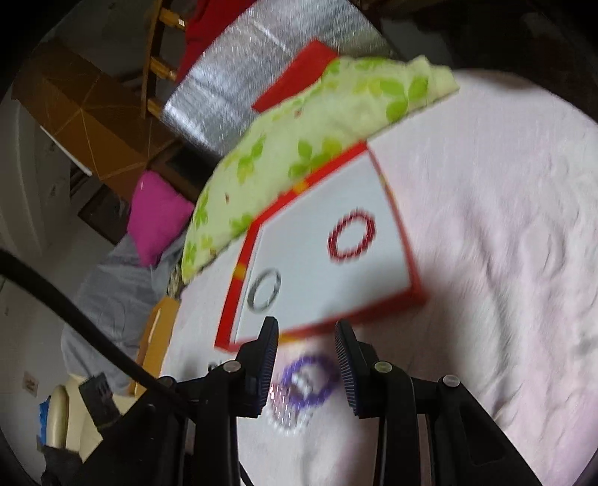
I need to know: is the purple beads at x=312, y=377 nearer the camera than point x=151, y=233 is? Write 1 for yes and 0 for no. 1
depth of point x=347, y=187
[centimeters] 31.3 centimeters.
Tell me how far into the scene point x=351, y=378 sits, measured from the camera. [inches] 3.1 inches.
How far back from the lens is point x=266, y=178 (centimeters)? 44.6 centimeters.
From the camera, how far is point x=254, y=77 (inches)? 28.0 inches.
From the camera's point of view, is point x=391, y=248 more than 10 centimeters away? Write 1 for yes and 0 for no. 1
